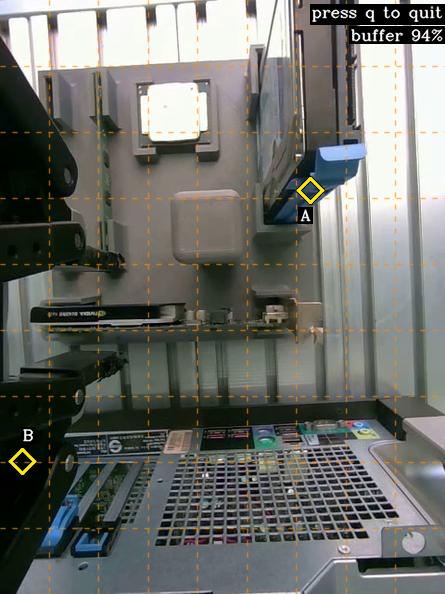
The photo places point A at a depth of 17 cm.
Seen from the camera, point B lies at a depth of 9 cm.
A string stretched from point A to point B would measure 15 cm.
